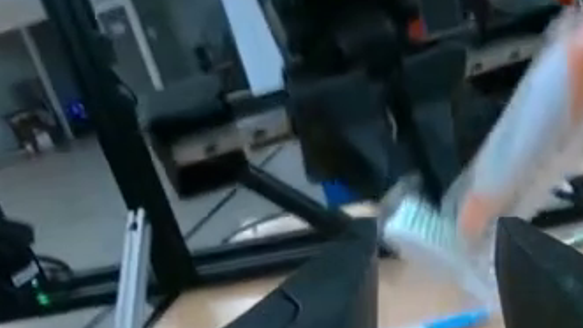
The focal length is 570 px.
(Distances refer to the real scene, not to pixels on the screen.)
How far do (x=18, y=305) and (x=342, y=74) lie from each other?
0.677 m

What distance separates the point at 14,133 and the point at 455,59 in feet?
18.091

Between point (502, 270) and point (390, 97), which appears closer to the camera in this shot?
point (502, 270)

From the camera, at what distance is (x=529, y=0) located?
230mm

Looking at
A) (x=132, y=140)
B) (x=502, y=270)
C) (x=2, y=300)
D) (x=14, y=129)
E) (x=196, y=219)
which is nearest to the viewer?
(x=502, y=270)

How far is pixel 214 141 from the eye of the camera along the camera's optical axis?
22.9 centimetres

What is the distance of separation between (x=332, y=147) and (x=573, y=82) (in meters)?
0.104

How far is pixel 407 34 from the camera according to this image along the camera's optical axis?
0.228 m

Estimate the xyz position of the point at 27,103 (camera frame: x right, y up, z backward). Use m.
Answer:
(-2.205, 0.525, -5.180)

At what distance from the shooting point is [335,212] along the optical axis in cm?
59.4

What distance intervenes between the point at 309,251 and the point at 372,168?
41.9cm

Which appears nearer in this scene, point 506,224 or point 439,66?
point 506,224

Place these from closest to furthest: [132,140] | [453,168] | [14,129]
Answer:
1. [453,168]
2. [132,140]
3. [14,129]

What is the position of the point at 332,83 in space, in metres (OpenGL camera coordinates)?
(0.016, 0.030, -0.213)

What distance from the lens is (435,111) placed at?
0.689 ft

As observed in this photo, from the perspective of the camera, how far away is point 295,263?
2.037 ft

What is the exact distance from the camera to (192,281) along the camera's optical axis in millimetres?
674

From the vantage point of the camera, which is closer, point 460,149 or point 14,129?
point 460,149

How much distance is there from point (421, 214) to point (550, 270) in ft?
0.374

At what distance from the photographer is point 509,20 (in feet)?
0.761

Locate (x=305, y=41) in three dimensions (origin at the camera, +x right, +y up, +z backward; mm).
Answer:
(6, 49, -226)

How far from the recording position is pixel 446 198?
191 mm

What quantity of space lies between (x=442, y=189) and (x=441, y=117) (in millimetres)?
31
